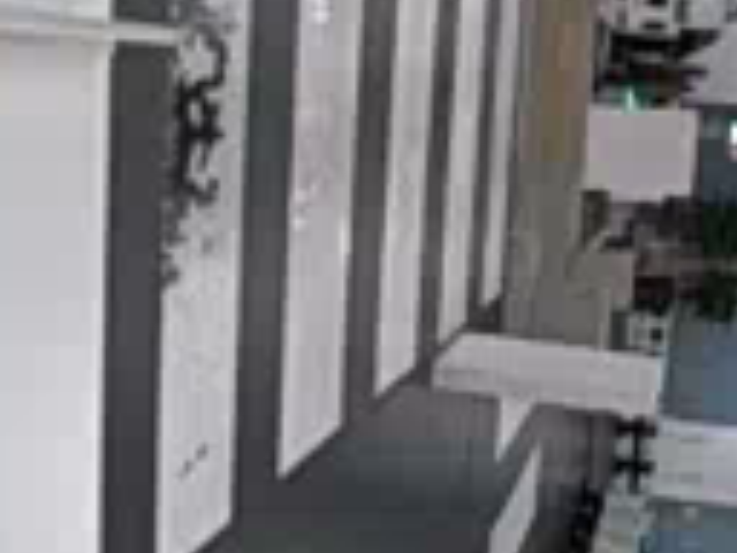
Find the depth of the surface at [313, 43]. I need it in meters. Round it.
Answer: Approximately 3.2m.
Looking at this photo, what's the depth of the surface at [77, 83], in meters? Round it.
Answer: The surface at [77, 83] sits about 0.6m away.
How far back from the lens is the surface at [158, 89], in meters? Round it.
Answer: 2.4m, roughly.
